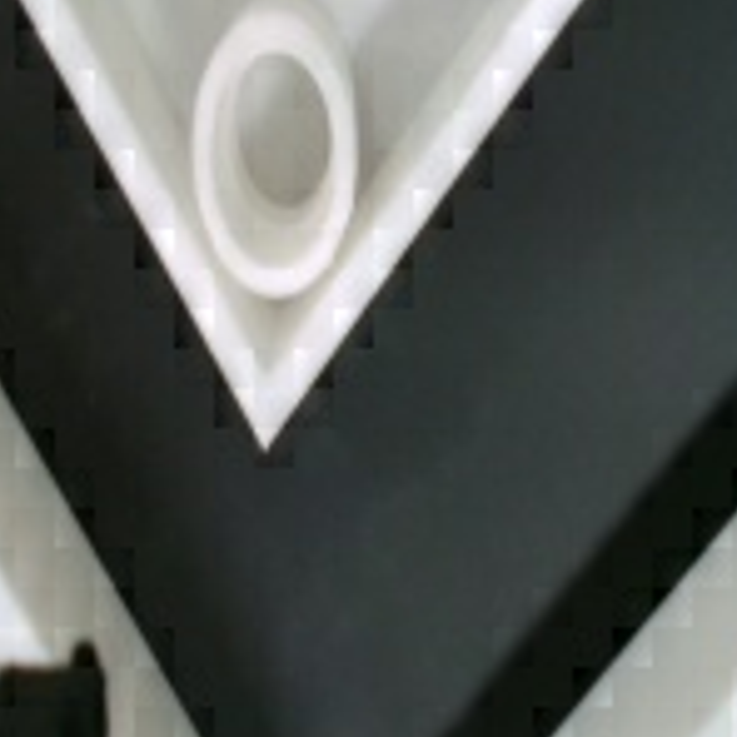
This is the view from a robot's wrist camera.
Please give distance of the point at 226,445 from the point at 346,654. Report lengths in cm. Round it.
Just about 4 centimeters.

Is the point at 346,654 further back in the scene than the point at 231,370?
Yes

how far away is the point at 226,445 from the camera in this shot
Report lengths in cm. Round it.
It's 20 centimeters away.

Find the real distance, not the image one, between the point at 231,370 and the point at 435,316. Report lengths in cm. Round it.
About 5 centimeters.

